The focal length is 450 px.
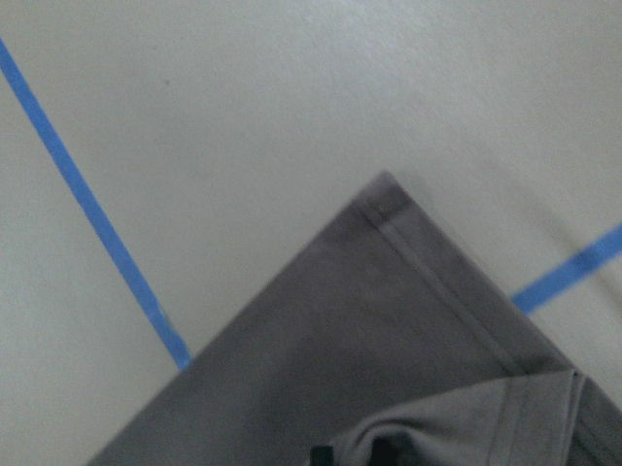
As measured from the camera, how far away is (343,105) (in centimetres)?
21.8

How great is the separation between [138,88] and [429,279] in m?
0.183

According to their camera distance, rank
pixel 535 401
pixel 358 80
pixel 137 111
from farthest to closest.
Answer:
pixel 137 111 > pixel 358 80 > pixel 535 401

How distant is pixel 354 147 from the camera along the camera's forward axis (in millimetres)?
215

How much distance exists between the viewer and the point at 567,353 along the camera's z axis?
0.190 metres

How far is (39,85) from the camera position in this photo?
261 millimetres

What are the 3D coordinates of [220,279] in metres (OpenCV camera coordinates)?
(-0.047, 0.024, 0.228)

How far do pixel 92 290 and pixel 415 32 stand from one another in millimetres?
213

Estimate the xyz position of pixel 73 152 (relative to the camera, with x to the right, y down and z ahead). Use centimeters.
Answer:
(-13.5, -4.5, 25.4)

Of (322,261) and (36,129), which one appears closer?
(322,261)

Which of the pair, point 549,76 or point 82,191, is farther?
point 82,191

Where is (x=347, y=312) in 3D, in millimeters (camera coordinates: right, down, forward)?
(17, 38, 211)

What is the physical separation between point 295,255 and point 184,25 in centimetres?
13.9

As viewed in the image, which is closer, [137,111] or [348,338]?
[348,338]

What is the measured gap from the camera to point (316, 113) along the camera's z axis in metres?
0.221

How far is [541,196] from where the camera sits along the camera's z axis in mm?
196

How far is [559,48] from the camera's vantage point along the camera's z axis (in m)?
0.198

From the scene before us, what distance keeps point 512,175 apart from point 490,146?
0.054 feet

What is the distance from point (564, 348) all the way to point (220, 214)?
0.555 ft

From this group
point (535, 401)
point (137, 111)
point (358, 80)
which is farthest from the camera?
point (137, 111)

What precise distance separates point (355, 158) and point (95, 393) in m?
0.185

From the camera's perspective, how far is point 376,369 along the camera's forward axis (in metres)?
0.206

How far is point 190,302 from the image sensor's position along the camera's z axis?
23.1cm
